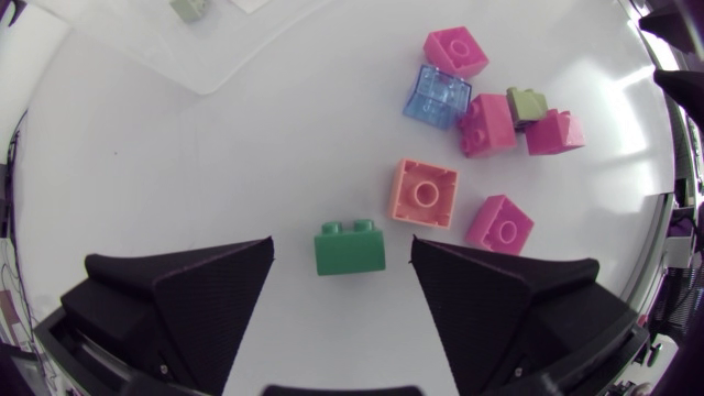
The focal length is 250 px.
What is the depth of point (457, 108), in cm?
11.9
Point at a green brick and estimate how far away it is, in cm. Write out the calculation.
Location: (351, 248)
Opposite edges: (315, 250), (383, 244)
Size in the image = √((383 - 315)² + (250 - 244)²) = 68 px
True size ≈ 2.9 cm
Depth = focal length × true size / size in the image = 250 × 2.9 / 68 = 10.7 cm
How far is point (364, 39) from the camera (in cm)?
15.4
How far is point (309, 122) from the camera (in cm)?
14.8
